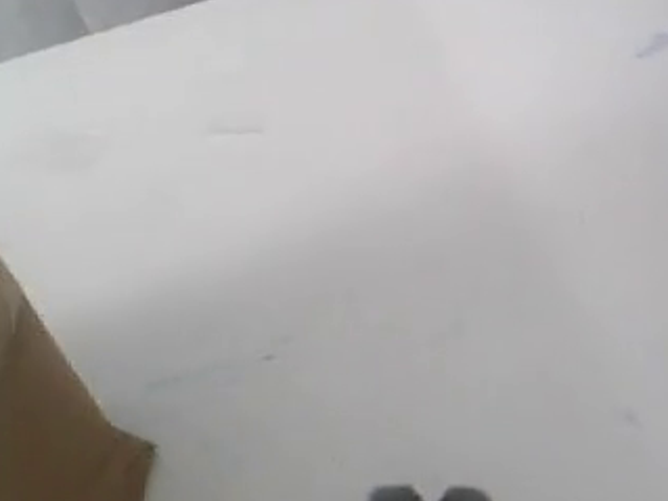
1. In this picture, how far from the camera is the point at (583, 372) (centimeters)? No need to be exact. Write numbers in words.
Thirty-seven centimetres.
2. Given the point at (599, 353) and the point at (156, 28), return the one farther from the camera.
The point at (156, 28).
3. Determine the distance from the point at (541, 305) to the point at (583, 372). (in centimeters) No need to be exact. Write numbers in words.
Four centimetres.
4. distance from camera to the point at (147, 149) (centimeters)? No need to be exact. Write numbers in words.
Fifty centimetres.
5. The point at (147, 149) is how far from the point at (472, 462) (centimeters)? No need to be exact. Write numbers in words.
Twenty-three centimetres.
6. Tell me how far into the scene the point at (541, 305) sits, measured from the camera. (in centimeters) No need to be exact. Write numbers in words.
Thirty-nine centimetres.
